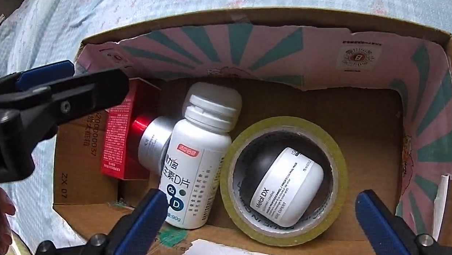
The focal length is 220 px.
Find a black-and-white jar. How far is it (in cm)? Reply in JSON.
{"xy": [285, 184], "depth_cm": 14.2}
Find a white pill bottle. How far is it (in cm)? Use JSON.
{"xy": [196, 160], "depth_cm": 15.4}
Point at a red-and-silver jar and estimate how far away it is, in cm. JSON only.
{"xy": [150, 132], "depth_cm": 17.3}
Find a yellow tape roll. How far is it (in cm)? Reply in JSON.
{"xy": [282, 231], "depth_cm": 15.1}
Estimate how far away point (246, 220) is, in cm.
15.6
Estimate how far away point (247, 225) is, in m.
0.155
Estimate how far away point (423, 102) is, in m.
0.129
